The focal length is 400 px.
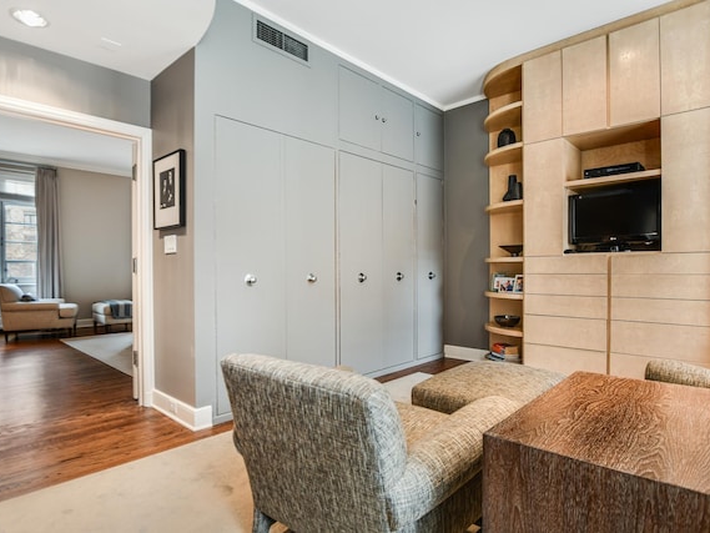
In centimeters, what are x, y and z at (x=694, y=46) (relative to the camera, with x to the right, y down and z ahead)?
(236, -153, 278)

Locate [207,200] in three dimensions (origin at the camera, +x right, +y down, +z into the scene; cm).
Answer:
(-96, -43, 265)

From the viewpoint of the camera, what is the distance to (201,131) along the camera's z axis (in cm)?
262

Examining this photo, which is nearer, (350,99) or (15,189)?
(350,99)

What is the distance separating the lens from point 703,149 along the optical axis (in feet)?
8.99

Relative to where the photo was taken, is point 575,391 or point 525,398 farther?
point 525,398

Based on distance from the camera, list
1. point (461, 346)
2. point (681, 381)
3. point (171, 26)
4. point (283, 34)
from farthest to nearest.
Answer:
point (461, 346)
point (283, 34)
point (171, 26)
point (681, 381)

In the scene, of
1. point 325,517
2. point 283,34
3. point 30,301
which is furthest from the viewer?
point 30,301

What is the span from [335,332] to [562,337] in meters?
1.88

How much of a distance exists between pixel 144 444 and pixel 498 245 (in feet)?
11.5

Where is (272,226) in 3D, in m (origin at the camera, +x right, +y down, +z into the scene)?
(-0.60, -0.29, 2.98)

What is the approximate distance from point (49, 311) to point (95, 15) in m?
5.05

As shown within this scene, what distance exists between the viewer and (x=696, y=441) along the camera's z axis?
937mm

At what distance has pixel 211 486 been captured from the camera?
192cm

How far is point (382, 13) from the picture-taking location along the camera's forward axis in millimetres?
2944

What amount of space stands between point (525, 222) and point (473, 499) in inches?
106

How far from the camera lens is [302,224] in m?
3.18

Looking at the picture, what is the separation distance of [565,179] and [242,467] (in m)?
3.17

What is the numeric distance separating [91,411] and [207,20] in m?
2.74

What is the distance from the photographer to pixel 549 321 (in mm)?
3373

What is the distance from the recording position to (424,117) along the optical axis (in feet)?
14.4

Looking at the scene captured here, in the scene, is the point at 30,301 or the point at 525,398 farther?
the point at 30,301

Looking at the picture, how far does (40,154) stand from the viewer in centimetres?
643
